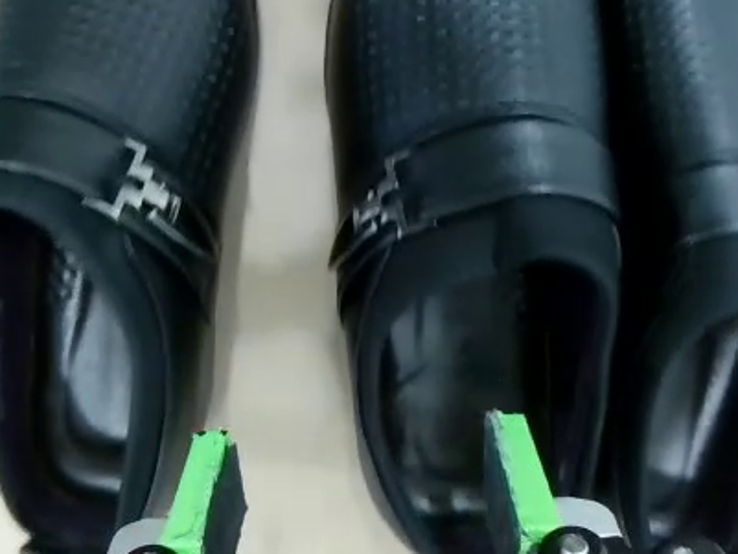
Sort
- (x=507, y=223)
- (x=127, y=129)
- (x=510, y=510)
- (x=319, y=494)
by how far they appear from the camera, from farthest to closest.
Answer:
1. (x=319, y=494)
2. (x=127, y=129)
3. (x=507, y=223)
4. (x=510, y=510)

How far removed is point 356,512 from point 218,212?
14.9 centimetres

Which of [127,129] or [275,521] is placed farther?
[275,521]

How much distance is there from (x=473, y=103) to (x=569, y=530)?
0.113 m

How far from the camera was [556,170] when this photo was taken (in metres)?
0.158

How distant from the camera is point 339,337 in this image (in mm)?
261

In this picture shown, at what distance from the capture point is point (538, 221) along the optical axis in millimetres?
151

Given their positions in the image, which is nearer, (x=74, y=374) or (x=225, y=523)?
(x=225, y=523)

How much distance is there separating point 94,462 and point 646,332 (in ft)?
0.631

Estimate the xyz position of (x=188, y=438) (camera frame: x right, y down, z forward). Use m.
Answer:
(-0.059, 0.053, 0.208)

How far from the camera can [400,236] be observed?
0.552 feet

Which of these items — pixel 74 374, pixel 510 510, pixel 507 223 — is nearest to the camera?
pixel 510 510

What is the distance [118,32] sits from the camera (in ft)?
0.594

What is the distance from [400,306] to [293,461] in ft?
0.443

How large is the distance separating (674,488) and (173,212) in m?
0.192

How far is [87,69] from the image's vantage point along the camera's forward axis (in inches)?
6.87

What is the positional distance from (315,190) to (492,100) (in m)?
0.094

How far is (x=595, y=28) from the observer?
0.187m

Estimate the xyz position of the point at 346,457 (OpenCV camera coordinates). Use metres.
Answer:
(-0.009, 0.076, 0.274)

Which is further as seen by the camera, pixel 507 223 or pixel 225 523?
pixel 507 223

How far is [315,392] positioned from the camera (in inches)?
10.50

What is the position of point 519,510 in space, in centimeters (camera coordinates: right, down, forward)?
(2.6, 4.0, 10.7)

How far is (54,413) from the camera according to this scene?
22.0 cm
